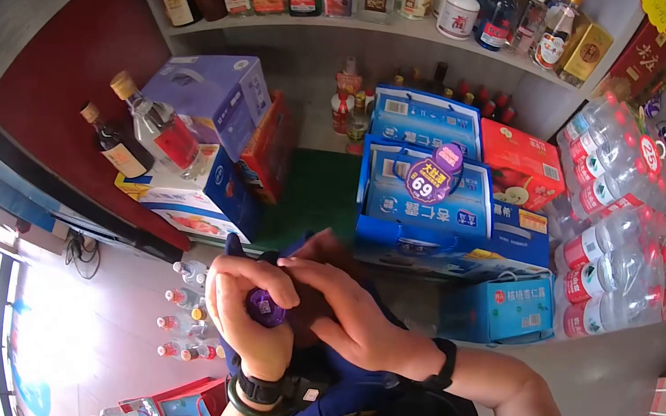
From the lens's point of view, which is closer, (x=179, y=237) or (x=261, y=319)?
(x=261, y=319)

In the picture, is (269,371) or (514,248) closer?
(269,371)

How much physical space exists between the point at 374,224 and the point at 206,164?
1.066ft

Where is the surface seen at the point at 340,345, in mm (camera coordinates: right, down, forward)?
(7, 128, 234)

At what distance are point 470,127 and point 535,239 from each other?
295 millimetres

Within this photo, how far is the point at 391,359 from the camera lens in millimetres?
248

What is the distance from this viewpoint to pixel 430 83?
749mm

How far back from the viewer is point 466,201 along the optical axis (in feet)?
1.446

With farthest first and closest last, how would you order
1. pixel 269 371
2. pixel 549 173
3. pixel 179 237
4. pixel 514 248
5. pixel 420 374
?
pixel 179 237, pixel 514 248, pixel 549 173, pixel 420 374, pixel 269 371

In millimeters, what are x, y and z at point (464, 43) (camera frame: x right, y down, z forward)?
(257, -331, 428)

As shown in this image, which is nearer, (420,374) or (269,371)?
(269,371)

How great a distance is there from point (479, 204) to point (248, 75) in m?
0.498

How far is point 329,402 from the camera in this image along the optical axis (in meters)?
0.340

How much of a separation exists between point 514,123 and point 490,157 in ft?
1.243

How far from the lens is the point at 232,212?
580 mm

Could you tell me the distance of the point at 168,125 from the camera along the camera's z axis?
0.348 meters

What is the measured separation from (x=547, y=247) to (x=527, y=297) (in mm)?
129

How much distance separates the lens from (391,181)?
45.9 cm

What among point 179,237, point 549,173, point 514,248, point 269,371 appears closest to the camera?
point 269,371

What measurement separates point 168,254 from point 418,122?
0.832 metres

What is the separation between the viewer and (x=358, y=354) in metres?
0.236

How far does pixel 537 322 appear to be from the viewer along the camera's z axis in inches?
19.23

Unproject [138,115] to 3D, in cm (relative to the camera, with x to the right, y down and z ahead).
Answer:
(-28.2, -13.9, 30.9)
